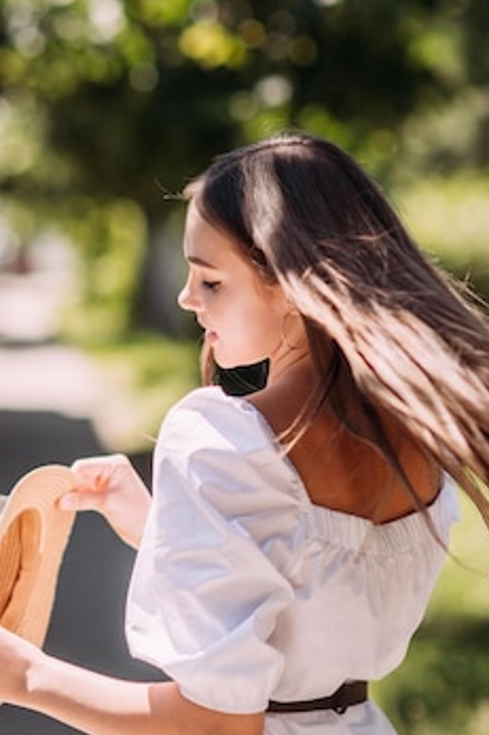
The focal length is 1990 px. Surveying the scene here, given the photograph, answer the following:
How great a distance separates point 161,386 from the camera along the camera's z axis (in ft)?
76.2

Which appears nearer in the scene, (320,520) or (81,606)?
(320,520)

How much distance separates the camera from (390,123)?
13905mm

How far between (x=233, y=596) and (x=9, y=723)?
6.03m

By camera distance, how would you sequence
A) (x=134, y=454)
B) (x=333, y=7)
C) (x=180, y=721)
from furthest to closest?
(x=134, y=454)
(x=333, y=7)
(x=180, y=721)

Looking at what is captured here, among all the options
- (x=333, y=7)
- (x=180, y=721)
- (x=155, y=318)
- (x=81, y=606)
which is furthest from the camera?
(x=155, y=318)

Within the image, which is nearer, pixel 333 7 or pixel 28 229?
pixel 333 7

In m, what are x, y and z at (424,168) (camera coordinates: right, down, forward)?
(4.00, -4.41, 44.48)

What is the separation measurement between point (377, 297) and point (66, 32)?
12.1 meters

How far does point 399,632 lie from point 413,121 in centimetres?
1525

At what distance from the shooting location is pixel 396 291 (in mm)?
2412

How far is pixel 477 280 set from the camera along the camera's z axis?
388cm

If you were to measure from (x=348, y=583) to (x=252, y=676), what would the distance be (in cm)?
20

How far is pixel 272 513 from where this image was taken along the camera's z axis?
2.31 metres

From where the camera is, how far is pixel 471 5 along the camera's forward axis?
32.6 feet

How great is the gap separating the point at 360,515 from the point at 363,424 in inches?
4.9

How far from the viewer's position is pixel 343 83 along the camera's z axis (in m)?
10.5

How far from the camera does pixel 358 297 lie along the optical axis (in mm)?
2361

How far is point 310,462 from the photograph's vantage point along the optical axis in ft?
7.69

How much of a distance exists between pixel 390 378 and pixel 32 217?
40418 mm

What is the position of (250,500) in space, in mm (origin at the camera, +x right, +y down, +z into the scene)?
(7, 154, 2287)

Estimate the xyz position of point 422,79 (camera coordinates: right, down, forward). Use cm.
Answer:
(141, -228, 1594)

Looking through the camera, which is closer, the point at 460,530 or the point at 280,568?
the point at 280,568
